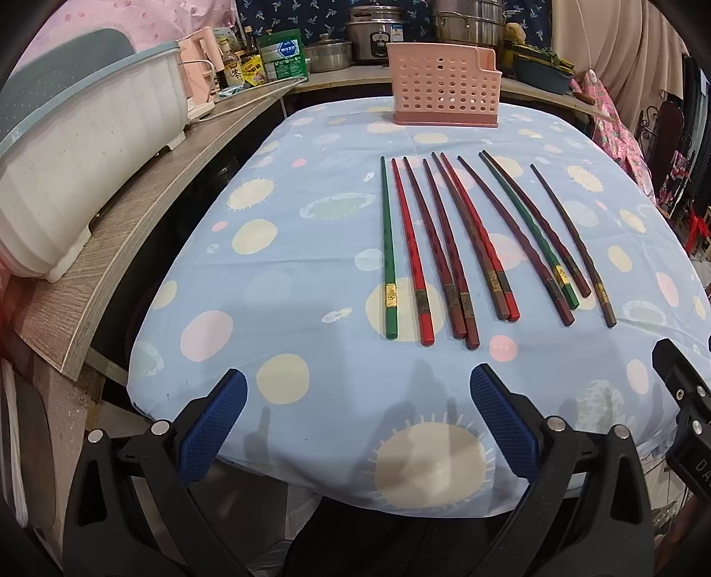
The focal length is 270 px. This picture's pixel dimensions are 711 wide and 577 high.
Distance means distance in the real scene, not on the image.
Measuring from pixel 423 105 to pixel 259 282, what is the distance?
373mm

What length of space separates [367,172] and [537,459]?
0.30 meters

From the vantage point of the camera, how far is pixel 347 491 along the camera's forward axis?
0.12m

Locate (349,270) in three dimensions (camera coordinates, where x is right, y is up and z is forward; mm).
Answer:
(-6, 13, 209)

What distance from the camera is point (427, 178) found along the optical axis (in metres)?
0.28

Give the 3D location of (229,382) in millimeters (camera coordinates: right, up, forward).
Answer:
(-50, -37, 95)

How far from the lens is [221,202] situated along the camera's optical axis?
30.6 centimetres

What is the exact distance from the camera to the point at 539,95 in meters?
0.52

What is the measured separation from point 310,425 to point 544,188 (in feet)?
1.09

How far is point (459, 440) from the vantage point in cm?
12.5

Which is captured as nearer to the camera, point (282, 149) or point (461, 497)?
point (461, 497)

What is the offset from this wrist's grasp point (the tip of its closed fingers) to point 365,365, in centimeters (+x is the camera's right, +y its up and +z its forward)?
(0.5, -1.2, 3.0)

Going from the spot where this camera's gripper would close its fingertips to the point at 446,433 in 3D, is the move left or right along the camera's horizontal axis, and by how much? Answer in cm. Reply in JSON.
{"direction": "right", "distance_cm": 5.0}

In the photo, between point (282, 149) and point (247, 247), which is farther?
point (282, 149)

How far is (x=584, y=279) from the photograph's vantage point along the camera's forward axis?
0.547ft

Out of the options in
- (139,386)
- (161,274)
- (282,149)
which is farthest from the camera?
(161,274)

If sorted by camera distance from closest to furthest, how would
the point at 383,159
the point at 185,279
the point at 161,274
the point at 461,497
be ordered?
the point at 461,497 < the point at 185,279 < the point at 383,159 < the point at 161,274

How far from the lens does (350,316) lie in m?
0.18

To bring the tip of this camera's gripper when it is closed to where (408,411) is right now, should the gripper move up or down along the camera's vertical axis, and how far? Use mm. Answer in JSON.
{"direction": "down", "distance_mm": 34}

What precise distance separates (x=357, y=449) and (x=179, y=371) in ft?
0.47

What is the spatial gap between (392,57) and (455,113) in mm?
139

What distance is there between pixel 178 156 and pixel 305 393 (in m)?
0.36

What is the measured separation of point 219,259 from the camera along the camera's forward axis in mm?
237

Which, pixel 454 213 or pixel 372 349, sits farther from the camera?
pixel 454 213

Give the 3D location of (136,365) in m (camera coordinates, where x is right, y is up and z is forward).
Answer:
(-0.194, -0.069, 0.175)

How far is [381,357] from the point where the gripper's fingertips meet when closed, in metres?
0.04

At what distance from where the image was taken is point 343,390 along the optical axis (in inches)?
6.01
